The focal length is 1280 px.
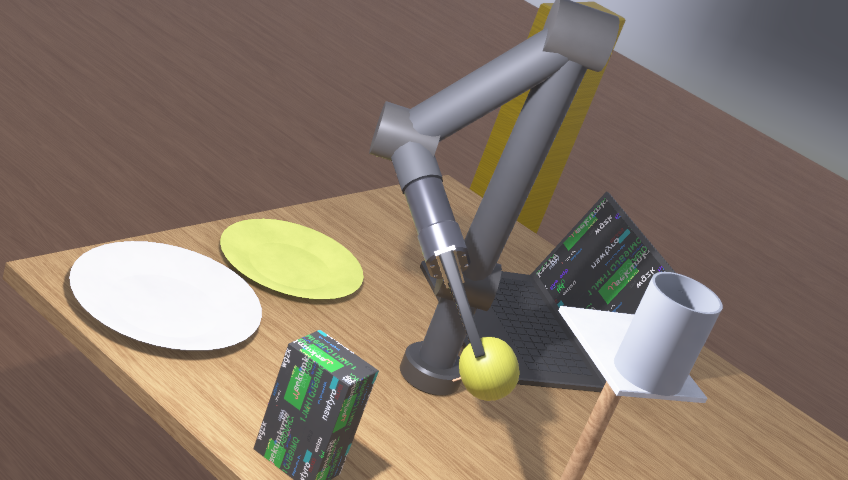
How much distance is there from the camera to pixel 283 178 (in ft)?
12.679

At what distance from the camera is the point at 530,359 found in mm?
1934

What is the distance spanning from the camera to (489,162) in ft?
9.683

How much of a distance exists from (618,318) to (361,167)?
8.899ft

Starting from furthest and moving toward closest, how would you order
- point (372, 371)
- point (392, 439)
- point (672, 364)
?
point (392, 439), point (372, 371), point (672, 364)

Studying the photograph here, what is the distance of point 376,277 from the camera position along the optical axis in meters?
2.029

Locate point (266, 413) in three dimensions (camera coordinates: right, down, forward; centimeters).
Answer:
(-18.8, 20.7, 152.5)

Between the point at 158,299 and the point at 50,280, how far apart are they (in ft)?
0.478

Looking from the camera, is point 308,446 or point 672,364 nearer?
point 672,364

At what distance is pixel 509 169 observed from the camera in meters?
1.605

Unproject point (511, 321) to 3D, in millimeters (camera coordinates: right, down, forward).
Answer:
(138, 129, 2020)

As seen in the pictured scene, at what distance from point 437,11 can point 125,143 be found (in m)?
2.534

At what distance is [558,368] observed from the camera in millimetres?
1940

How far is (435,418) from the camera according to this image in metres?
1.736

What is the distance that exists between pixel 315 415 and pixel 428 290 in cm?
59.3

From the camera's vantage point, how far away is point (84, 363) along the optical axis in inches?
108.33
